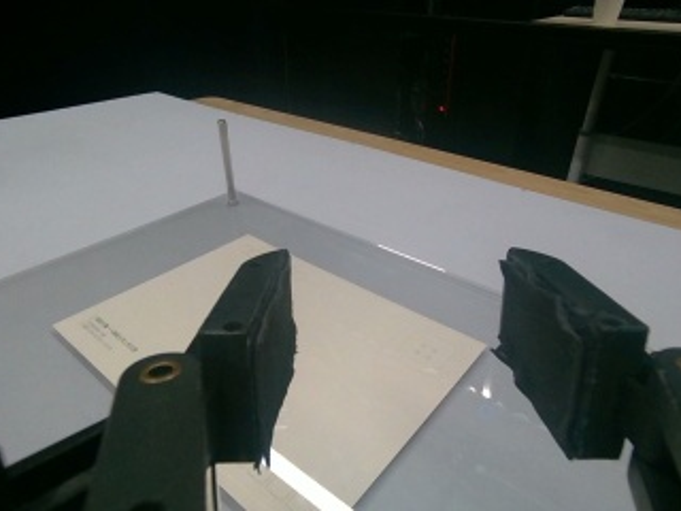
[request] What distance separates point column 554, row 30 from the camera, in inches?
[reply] 40.4 inches
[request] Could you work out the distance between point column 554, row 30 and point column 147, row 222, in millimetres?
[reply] 1040 millimetres
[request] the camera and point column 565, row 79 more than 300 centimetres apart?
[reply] no
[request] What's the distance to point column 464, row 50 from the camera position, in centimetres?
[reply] 192.0 centimetres
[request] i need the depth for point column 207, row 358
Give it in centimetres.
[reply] 7.1 centimetres
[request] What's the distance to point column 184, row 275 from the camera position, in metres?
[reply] 0.294 metres
